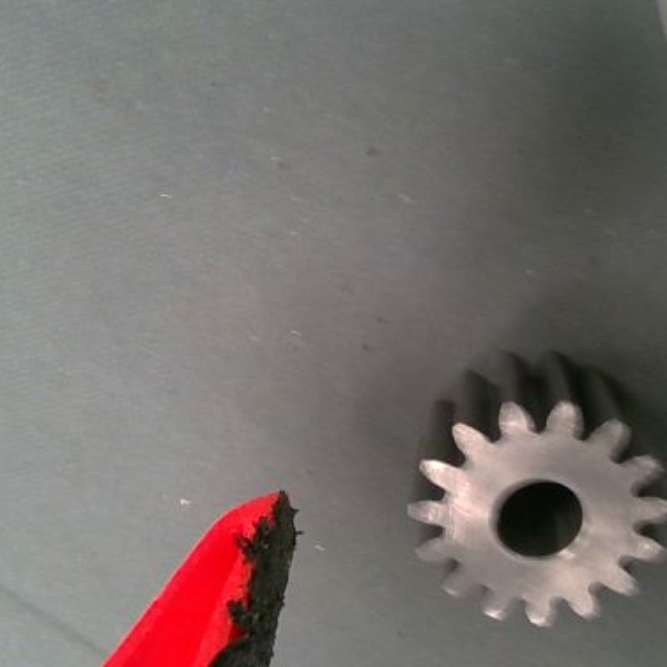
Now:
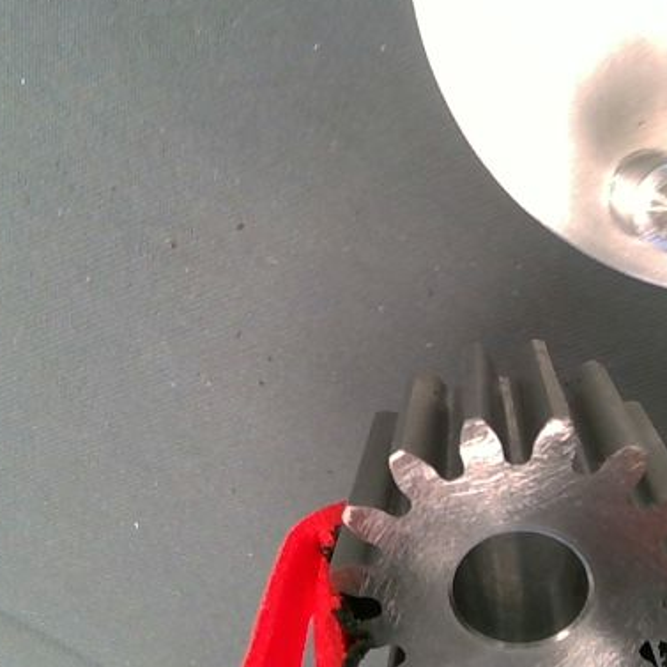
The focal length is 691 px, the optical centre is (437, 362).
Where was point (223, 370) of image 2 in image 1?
[320, 327]
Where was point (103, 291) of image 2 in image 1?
[182, 213]
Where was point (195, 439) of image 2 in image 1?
[272, 407]
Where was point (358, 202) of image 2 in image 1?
[525, 138]
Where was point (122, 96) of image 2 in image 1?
out of view
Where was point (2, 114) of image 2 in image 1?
out of view
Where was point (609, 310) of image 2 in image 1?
out of view
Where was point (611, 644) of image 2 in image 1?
moved
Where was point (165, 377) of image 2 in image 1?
[245, 329]
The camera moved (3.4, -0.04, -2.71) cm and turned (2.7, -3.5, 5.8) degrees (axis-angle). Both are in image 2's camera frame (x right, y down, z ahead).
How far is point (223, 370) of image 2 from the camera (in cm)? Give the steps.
Match in image 1: (320, 327)
Lens distortion: small
Without the rotation = (320, 327) rotated by (-2.7, 3.5, -5.8) degrees = (362, 369)
Parallax in x = 362 - 223 = 139 px
Pixels from centre = 362 - 437 = -75 px
Depth = (focal length × move right - pixels from centre × move ahead) / parallax = (691 × 3.4 - (-75) × (-2.71)) / 139 = (2349.4 - 203.25) / 139 = 2146.15 / 139 = 15.4 cm
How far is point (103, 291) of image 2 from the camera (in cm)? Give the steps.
Match in image 1: (182, 213)
Lens distortion: small
Without the rotation = (182, 213) rotated by (-2.7, 3.5, -5.8) degrees = (219, 273)
Parallax in x = 219 - 103 = 116 px
Pixels from centre = 219 - 437 = -218 px
Depth = (focal length × move right - pixels from centre × move ahead) / parallax = (691 × 3.4 - (-218) × (-2.71)) / 116 = (2349.4 - 590.78) / 116 = 1758.62 / 116 = 15.2 cm
